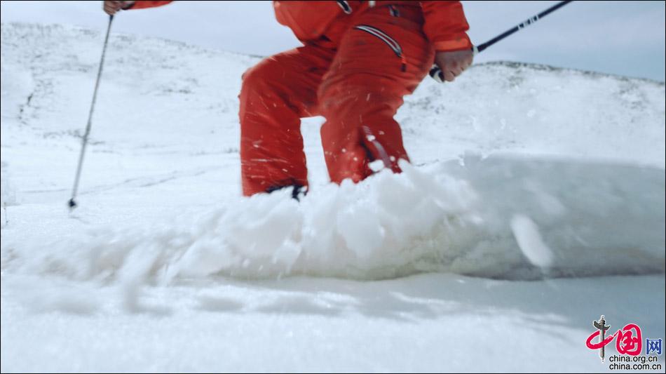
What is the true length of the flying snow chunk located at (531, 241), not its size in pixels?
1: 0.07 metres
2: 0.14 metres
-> 2
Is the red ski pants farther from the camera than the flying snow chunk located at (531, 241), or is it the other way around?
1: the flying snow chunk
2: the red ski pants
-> 2
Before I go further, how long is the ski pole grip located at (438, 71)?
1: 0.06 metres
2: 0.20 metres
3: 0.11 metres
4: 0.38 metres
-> 2
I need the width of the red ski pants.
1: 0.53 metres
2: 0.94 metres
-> 1
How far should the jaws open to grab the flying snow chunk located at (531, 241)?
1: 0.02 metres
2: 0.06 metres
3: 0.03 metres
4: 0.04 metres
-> 2
